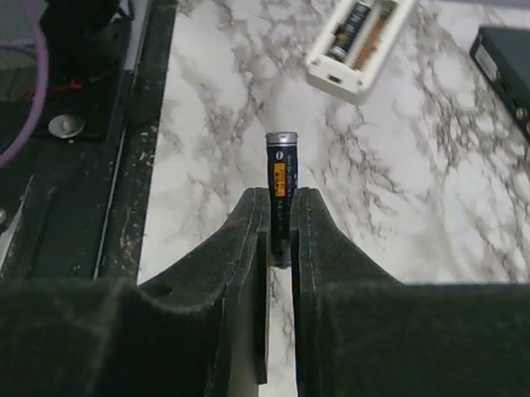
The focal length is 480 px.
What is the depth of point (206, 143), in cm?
45.3
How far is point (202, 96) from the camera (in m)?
0.500
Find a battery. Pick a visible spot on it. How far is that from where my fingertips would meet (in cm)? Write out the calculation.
Where the fingertips would meet: at (285, 201), depth ≈ 14.9 cm
Battery: at (281, 142), depth ≈ 14.6 cm
Forward = object depth - fingertip depth = 14.6 - 14.9 = -0.3 cm
Right of the fingertips ≈ -0.1 cm
Down from the fingertips ≈ -1.8 cm
Total distance = √(forward² + right² + down²) = √((-0.3)² + (-0.1)² + (-1.8)²) = 1.8 cm
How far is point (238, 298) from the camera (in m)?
0.071
